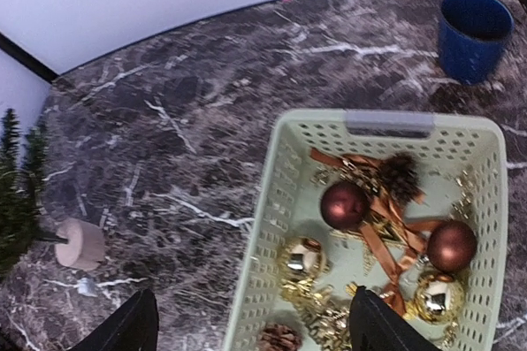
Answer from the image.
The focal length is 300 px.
[request] Pulling a string tight with the dark pine cone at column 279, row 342 as the anchor and the blue cup as the far end, which way does it stretch in the image, right or left?
[reply] Right.
[request] If someone blew on the basket at column 450, row 143 from the side facing the middle of the photo, which way would it drift in the image, right or left?
[reply] Right.
[request] With sorted(objs, key=lambda o: -o.x), would the blue cup appear after or before a detection at the image's centre column?
[reply] Before.
